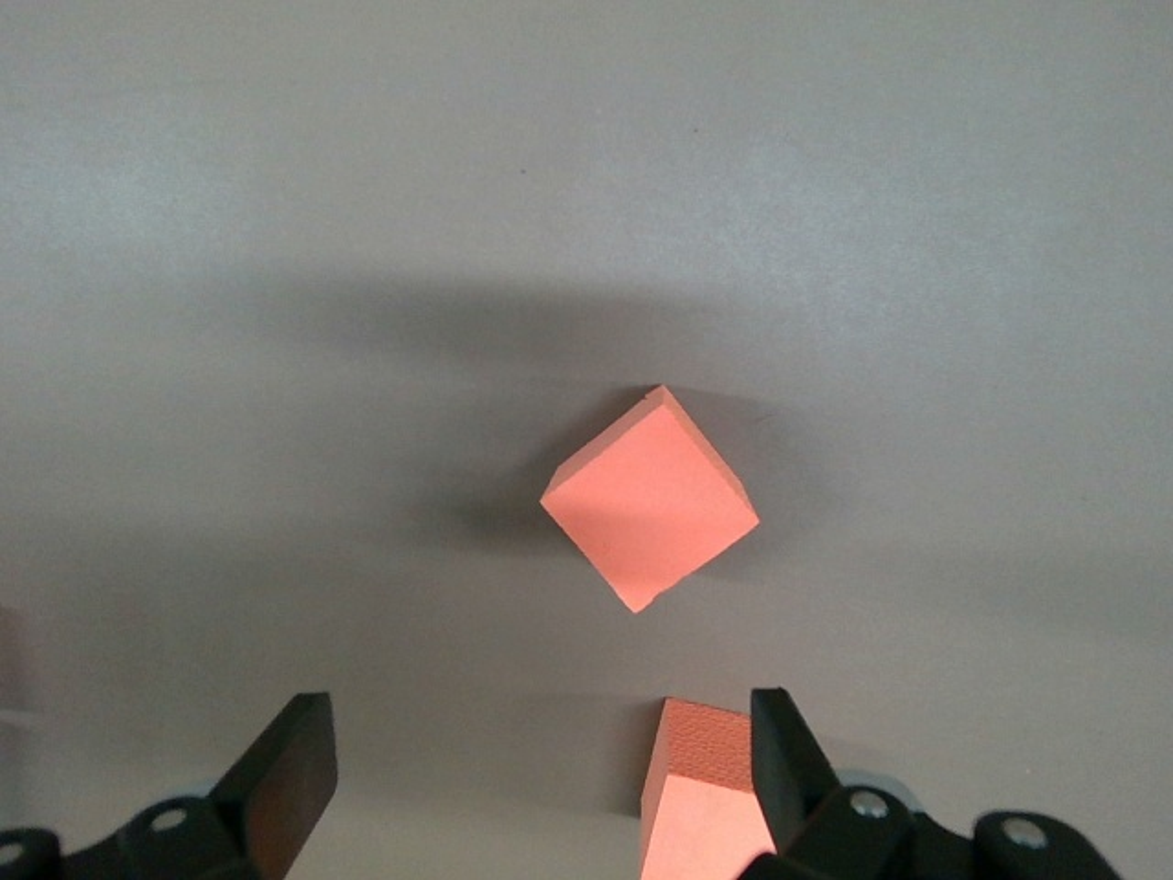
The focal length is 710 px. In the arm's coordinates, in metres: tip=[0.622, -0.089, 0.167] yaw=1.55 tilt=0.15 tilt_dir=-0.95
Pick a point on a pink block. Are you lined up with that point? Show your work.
Pink block: pixel (649, 503)
Going straight down, the gripper lands at: (593, 538)
Error right in the picture ≈ 0.022 m
Error up in the picture ≈ 0.014 m
Picture right, in the arm's axes = (cos(yaw), sin(yaw)) = (cos(1.55), sin(1.55)) = (0.021, 1.000)
Picture up, in the arm's axes = (-sin(yaw), cos(yaw)) = (-1.000, 0.021)
Move = error right × picture right + error up × picture up = 0.022 × (0.021, 1.000) + 0.014 × (-1.000, 0.021) = (-0.014, 0.022) m
Goal = tip + move = (0.622, -0.089) + (-0.014, 0.022) = (0.608, -0.067) m
Length of the move = √((-0.014)² + 0.022²) = 0.026 m
Lined up (within 0.02 m)? 0.026 ≥ 0.02, so no
